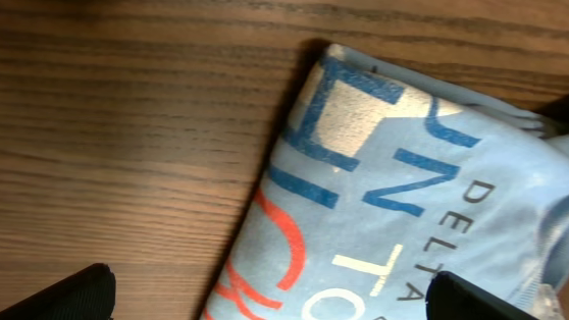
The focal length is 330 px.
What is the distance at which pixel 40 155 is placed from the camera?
5.38 inches

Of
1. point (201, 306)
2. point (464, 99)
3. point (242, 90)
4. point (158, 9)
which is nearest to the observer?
point (158, 9)

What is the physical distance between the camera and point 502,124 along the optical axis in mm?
140

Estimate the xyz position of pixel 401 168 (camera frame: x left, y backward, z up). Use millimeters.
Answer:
(-49, -142, -4)

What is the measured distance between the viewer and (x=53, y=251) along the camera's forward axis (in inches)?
6.59

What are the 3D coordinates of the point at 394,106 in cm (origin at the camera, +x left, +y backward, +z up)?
(-4.1, -12.7, 2.0)

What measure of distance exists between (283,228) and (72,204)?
0.102 meters

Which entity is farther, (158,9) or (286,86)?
(286,86)

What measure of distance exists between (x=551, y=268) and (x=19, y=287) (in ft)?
0.996

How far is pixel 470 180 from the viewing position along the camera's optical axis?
15.1 cm

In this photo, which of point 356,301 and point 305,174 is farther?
point 356,301

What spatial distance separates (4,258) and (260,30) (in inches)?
6.76

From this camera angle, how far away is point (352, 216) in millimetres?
154

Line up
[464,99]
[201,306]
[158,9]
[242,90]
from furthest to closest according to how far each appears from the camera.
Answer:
[201,306] > [464,99] > [242,90] > [158,9]

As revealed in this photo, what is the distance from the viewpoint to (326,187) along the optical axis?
0.147m

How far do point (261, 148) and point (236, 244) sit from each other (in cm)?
5.8

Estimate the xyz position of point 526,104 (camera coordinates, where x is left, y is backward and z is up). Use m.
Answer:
(-0.135, -0.188, 0.031)

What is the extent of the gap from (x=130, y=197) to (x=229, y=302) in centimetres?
8.4

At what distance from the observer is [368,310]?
0.621 ft

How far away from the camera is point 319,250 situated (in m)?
0.162

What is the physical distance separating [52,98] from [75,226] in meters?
0.070

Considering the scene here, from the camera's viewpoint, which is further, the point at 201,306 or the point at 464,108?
the point at 201,306

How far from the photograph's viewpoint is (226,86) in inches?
5.50
